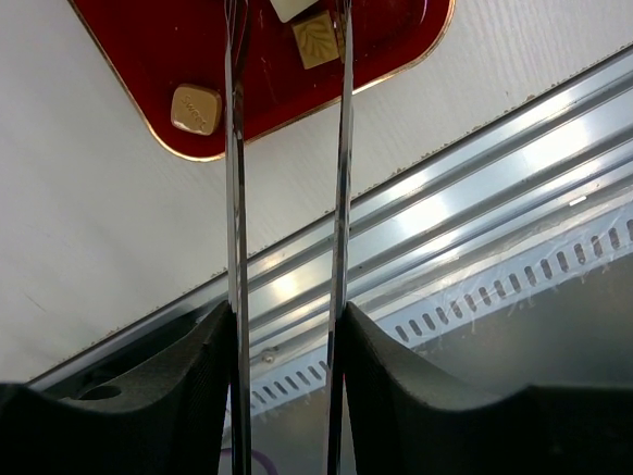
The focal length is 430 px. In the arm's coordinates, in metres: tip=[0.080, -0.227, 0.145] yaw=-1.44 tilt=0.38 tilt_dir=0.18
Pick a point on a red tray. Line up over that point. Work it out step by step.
Red tray: at (160, 44)
Where the gripper would land: (291, 189)
Offset right in the picture ≈ -0.070 m
Offset up in the picture ≈ 0.082 m
Picture right, in the arm's axes = (cos(yaw), sin(yaw)) = (cos(-1.44), sin(-1.44)) = (0.130, -0.991)
Picture up, in the arm's axes = (-sin(yaw), cos(yaw)) = (0.991, 0.130)
Move = offset right × picture right + offset up × picture up = -0.070 × (0.130, -0.991) + 0.082 × (0.991, 0.130) = (0.072, 0.080) m
Target = tip + move = (0.080, -0.227) + (0.072, 0.080) = (0.152, -0.147) m
Length of the move = √(0.072² + 0.080²) = 0.108 m
Lined up before the move (within 0.02 m)? 0.108 ≥ 0.02, so no
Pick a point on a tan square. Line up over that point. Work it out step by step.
Tan square: at (314, 35)
Where the gripper would land: (291, 189)
Offset right in the picture ≈ 0.011 m
Offset up in the picture ≈ 0.087 m
Picture right, in the arm's axes = (cos(yaw), sin(yaw)) = (cos(-1.44), sin(-1.44)) = (0.130, -0.991)
Picture up, in the arm's axes = (-sin(yaw), cos(yaw)) = (0.991, 0.130)
Move = offset right × picture right + offset up × picture up = 0.011 × (0.130, -0.991) + 0.087 × (0.991, 0.130) = (0.088, 0.000) m
Target = tip + move = (0.080, -0.227) + (0.088, 0.000) = (0.168, -0.227) m
Length of the move = √(0.088² + 0.000²) = 0.088 m
Lined up before the move (within 0.02 m)? 0.088 ≥ 0.02, so no
